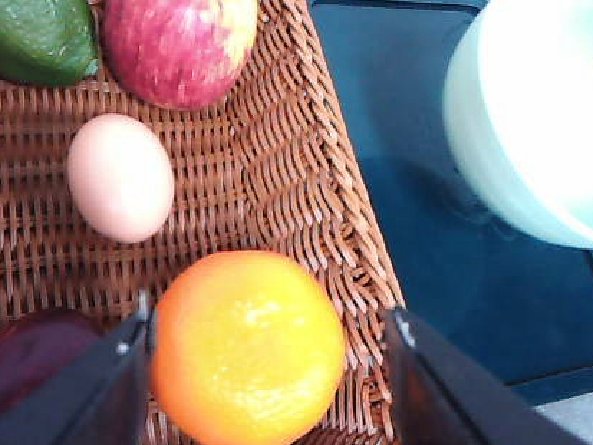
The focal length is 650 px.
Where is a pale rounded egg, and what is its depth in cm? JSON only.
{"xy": [119, 168], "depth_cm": 26.8}
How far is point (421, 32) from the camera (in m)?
0.439
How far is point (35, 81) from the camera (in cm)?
29.7
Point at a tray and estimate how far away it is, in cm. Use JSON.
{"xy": [531, 307], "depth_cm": 37.0}
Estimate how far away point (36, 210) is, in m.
0.288
